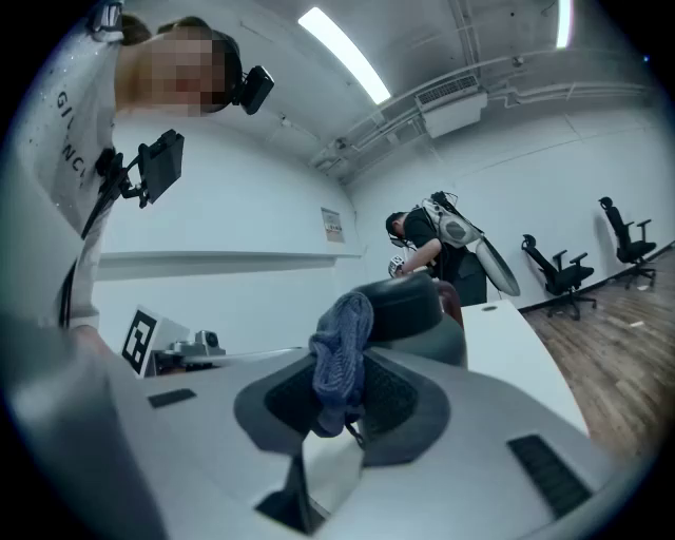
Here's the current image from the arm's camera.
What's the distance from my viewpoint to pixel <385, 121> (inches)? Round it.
About 78 in from the camera.
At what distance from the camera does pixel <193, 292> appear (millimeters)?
Its depth is about 1048 mm.
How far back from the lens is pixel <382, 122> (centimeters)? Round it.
It's roughly 200 cm from the lens.
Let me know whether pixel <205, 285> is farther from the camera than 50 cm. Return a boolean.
true
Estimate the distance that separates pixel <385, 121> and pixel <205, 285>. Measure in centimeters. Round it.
I get 323 cm.
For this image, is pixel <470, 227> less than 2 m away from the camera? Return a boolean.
true
